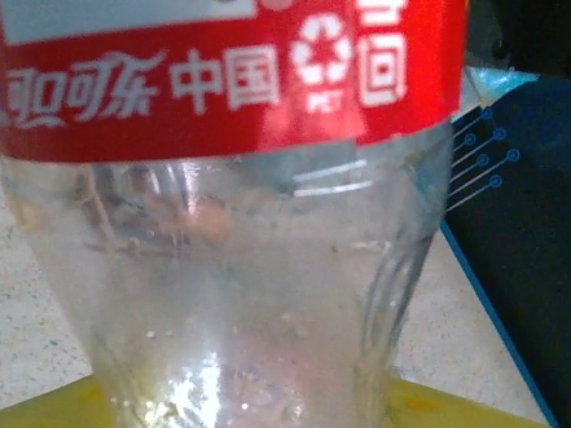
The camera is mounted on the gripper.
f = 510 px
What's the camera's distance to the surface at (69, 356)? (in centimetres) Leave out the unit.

34.2

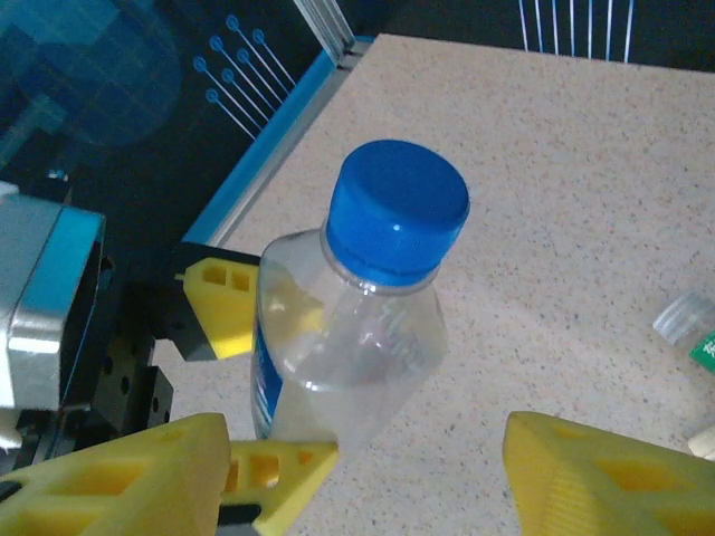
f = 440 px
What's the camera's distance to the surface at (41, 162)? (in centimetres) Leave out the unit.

50.3

